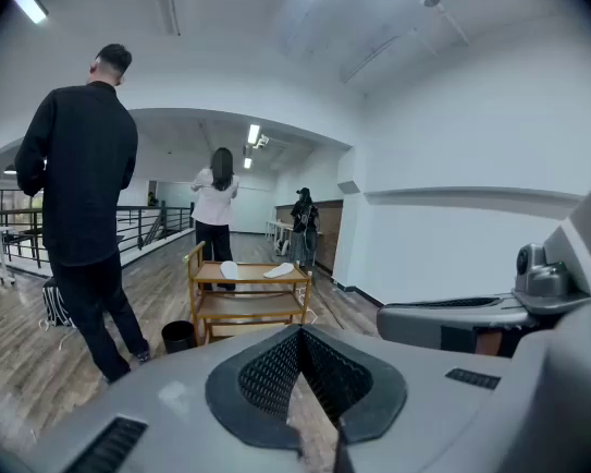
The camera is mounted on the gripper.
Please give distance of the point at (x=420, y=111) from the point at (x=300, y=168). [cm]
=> Around 361.1 cm
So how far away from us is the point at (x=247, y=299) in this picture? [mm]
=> Around 1037 mm
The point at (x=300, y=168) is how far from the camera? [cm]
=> Around 464.1 cm
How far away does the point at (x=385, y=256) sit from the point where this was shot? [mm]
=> Around 1951 mm
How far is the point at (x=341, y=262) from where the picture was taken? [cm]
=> Around 250.4 cm
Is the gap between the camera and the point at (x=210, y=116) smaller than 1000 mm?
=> No
